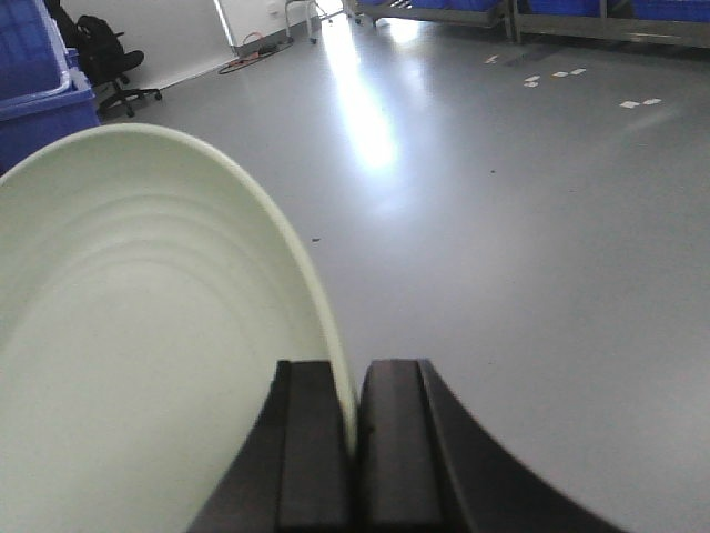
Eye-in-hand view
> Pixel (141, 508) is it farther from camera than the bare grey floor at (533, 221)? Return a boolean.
False
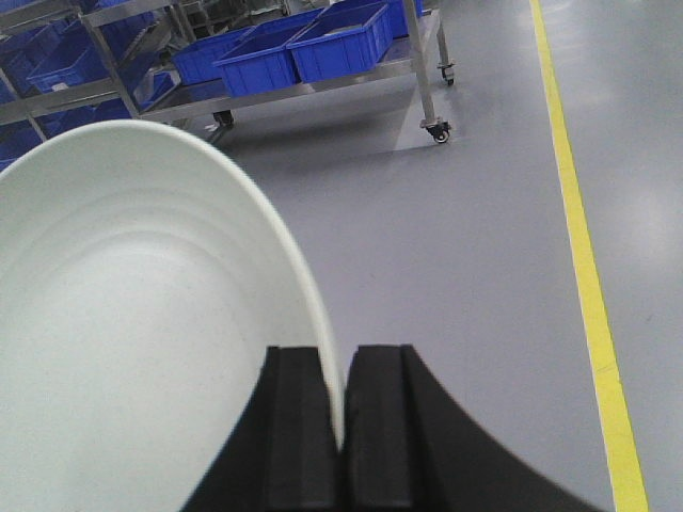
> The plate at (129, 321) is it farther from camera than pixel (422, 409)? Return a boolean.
True
